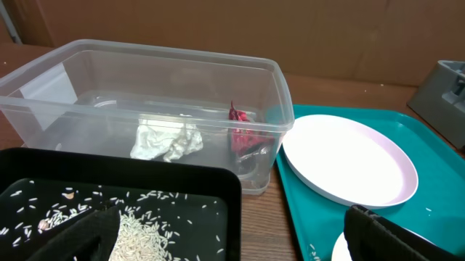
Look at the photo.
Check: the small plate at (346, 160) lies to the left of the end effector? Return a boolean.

false

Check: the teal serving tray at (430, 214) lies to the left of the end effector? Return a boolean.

false

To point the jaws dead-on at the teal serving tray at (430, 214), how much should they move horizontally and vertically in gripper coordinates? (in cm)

The gripper should go 24.9 cm right and 15.2 cm down.

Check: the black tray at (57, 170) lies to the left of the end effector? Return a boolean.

true

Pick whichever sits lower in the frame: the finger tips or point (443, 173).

In the frame, the finger tips appear lower than point (443, 173).

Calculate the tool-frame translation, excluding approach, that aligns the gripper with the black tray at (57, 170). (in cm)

The in-plane displacement from the gripper axis to the black tray at (57, 170) amounts to 20.1 cm left and 8.5 cm down.

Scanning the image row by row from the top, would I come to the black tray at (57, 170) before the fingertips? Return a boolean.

True.

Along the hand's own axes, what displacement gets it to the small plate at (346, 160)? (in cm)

Measured from the fingertips in the gripper's own frame, the small plate at (346, 160) lies 16.9 cm right, 12.3 cm down and 22.7 cm forward.

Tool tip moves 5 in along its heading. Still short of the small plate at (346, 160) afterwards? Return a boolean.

true

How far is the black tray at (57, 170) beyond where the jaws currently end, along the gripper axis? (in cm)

14.9 cm.

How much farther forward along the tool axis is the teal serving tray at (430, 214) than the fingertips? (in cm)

14.9 cm from the fingertips.

